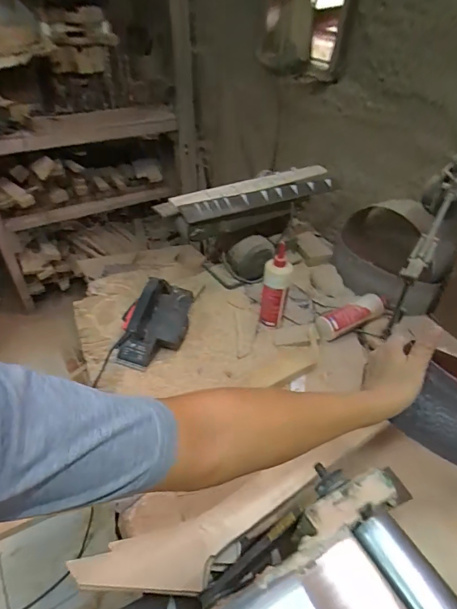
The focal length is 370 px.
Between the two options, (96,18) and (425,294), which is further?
(96,18)

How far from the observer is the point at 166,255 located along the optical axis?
175.8 cm

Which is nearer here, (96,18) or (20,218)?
(96,18)

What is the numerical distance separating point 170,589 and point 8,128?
154.5cm

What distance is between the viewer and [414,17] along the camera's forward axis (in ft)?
3.104

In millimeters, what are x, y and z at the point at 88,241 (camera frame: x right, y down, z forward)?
(-726, -328, 1939)

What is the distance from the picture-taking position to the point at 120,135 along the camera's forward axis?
164.3 centimetres

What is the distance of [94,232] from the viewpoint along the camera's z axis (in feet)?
6.567

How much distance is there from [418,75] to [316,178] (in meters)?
0.357

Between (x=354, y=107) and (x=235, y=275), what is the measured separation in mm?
683

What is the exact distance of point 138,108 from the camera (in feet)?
5.178

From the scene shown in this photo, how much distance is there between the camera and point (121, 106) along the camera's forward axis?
5.080 feet

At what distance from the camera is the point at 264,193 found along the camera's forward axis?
39.32 inches

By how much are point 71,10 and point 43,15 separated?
0.141 meters

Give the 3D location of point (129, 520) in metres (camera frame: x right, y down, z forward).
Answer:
(-0.163, 0.356, 0.614)

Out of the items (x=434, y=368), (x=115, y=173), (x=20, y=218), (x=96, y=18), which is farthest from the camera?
(x=115, y=173)

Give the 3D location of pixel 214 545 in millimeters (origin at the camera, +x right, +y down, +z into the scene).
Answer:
(-19, 321, 496)

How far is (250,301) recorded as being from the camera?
1065 millimetres

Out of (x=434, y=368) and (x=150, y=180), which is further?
(x=150, y=180)

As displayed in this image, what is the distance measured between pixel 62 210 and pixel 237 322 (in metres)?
1.160

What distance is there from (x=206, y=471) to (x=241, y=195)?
2.613 ft

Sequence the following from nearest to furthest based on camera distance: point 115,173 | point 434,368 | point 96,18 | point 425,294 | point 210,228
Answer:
point 434,368 → point 210,228 → point 425,294 → point 96,18 → point 115,173

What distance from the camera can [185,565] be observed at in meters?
0.482
